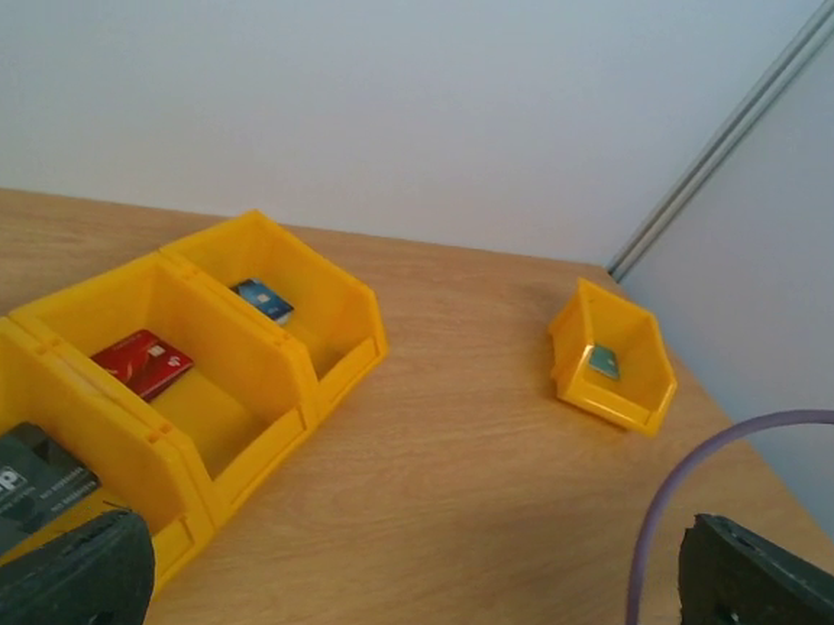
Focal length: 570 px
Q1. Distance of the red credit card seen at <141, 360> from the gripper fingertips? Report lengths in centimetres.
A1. 40.2

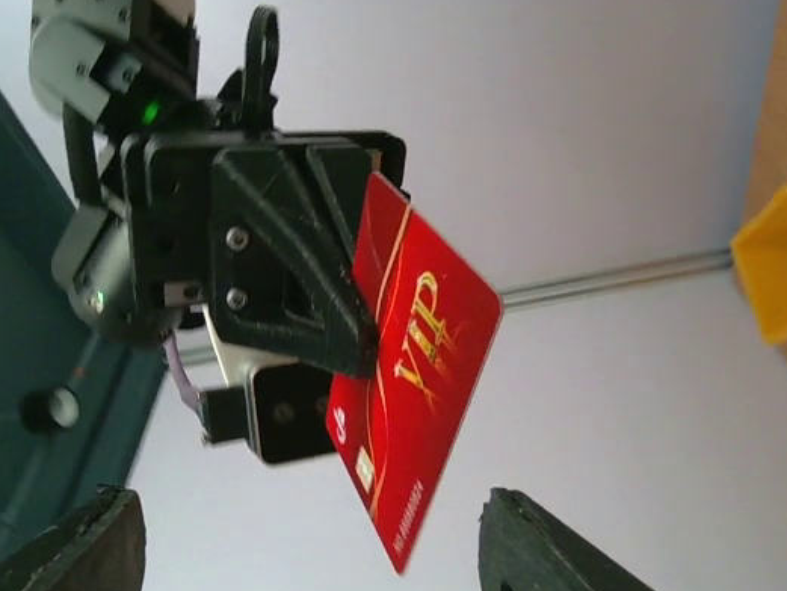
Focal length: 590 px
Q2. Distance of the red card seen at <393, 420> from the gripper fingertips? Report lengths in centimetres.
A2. 4.5

